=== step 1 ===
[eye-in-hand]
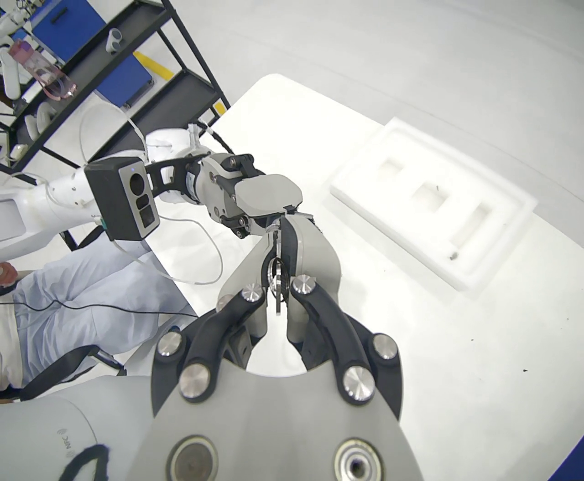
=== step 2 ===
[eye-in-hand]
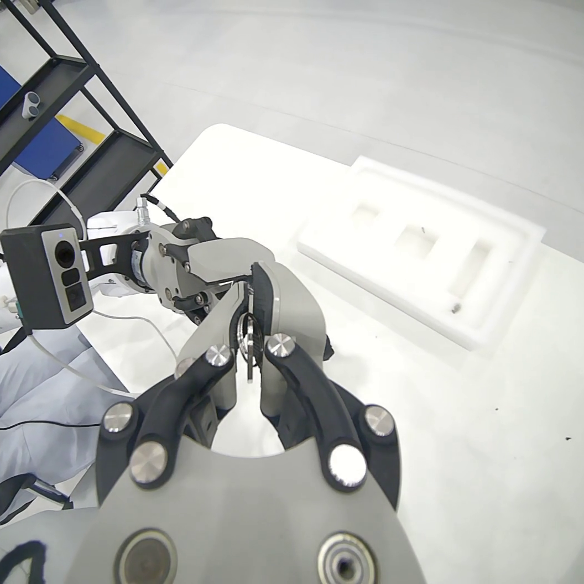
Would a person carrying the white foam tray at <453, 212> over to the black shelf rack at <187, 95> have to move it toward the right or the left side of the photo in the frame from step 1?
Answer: Left.
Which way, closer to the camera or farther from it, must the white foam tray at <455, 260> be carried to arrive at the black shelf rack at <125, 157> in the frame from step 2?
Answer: Farther.
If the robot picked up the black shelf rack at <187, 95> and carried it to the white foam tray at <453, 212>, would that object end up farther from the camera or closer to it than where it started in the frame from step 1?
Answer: Closer.
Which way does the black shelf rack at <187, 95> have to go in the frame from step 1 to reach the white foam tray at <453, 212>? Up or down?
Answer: Down.
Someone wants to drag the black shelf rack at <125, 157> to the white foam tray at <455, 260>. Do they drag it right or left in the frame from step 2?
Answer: Right.
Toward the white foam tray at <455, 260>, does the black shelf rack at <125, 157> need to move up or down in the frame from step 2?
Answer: Down.
